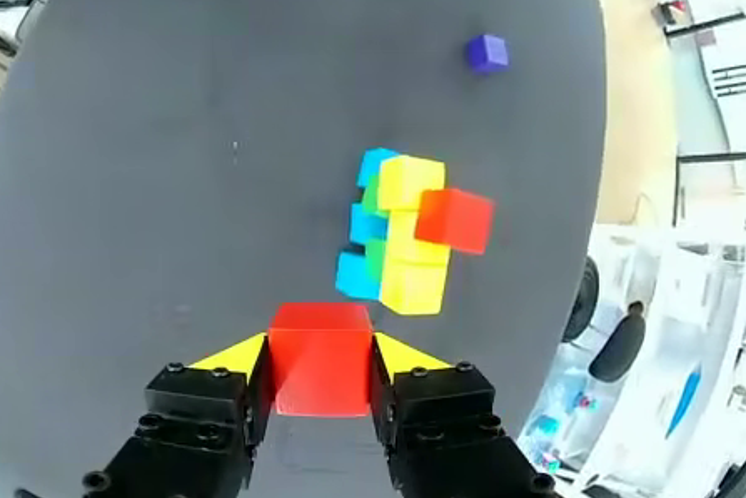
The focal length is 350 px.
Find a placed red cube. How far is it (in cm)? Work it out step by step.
Pixel: (454, 221)
Opposite edges: (447, 247), (462, 190)
Span in pixels = √((462 − 447)² + (247 − 190)²) = 59 px
Actual span ≈ 3.0 cm
Depth = focal length × actual span ÷ span in pixels = 350 × 3.0 ÷ 59 = 17.8 cm
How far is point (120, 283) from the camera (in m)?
0.227
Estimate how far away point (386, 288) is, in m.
0.221
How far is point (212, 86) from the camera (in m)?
0.244
